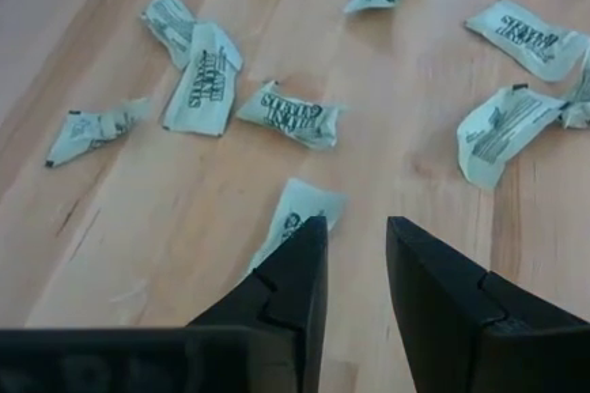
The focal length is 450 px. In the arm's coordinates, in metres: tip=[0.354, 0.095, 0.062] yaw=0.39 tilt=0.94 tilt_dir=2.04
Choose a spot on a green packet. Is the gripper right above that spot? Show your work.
Green packet: pixel (301, 118)
Going straight down, the gripper lands at: (373, 314)
Gap right in the image ≈ -0.029 m
Gap up in the image ≈ 0.087 m
Image right, in the arm's axes = (cos(yaw), sin(yaw)) = (cos(0.39), sin(0.39)) = (0.925, 0.380)
Image up, in the arm's axes = (-sin(yaw), cos(yaw)) = (-0.380, 0.925)
Move = gap right × image right + gap up × image up = -0.029 × (0.925, 0.380) + 0.087 × (-0.380, 0.925) = (-0.060, 0.069) m
New position = tip + move = (0.354, 0.095) + (-0.060, 0.069) = (0.294, 0.164) m
Distance to move = √((-0.060)² + 0.069²) = 0.091 m
Lined up (within 0.02 m)? 0.091 ≥ 0.02, so no
